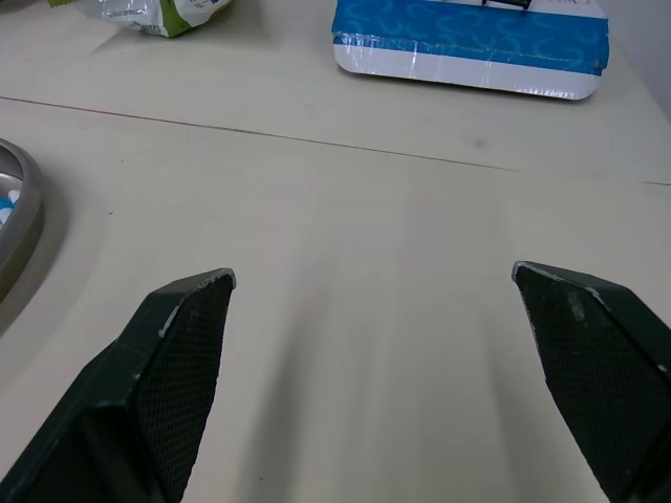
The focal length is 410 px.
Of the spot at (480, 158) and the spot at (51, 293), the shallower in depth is the spot at (51, 293).
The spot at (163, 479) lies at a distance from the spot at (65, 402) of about 19 mm.
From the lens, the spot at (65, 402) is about 56 mm away.
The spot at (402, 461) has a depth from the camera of 128 mm.
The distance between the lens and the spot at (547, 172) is 237 mm.
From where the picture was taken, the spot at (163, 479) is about 63 mm away.
